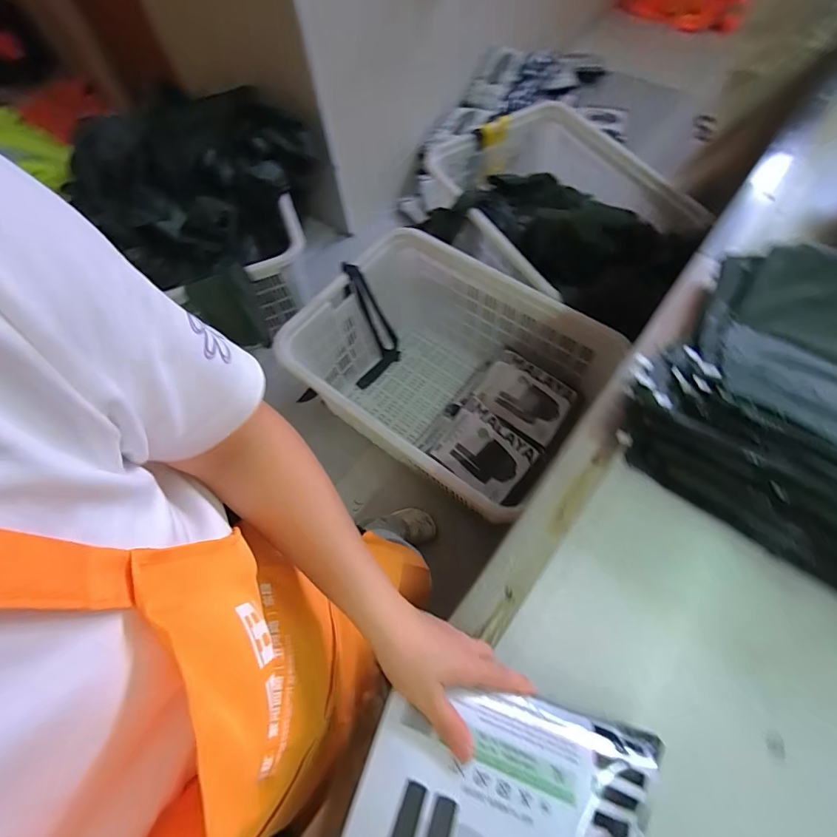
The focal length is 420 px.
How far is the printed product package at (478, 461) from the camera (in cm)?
116.8
